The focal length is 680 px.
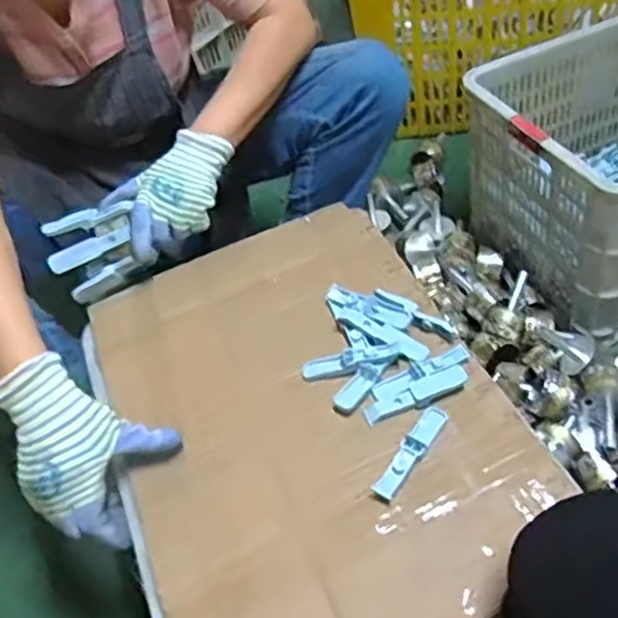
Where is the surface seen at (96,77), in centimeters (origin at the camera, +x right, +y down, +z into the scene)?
(-24.6, -27.4, 82.4)

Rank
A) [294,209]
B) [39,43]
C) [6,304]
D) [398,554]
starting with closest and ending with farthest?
[398,554], [6,304], [39,43], [294,209]

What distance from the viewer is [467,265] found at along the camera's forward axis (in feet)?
3.459

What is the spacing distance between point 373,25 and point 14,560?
1045mm

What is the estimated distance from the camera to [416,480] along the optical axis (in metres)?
0.575

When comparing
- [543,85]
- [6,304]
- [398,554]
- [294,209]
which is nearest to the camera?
[398,554]

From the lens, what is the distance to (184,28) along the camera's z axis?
2.870 ft

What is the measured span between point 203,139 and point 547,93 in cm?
62.7

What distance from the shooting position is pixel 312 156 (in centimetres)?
89.9

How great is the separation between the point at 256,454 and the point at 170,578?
0.404 feet

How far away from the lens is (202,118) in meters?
0.815

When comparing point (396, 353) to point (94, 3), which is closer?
point (396, 353)

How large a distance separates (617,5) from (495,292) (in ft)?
2.173

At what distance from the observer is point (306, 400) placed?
2.171ft

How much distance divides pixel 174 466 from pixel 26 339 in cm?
17.0

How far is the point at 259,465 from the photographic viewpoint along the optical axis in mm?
623

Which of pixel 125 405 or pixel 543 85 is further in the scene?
pixel 543 85

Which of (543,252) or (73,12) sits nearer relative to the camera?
(73,12)

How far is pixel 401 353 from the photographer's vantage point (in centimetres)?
65.4

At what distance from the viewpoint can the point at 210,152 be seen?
2.622 ft

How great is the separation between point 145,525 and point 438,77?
1.050 metres

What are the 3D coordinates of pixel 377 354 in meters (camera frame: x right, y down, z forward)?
(0.069, 0.044, 0.654)

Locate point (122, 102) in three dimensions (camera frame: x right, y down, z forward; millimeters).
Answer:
(-225, -254, 855)
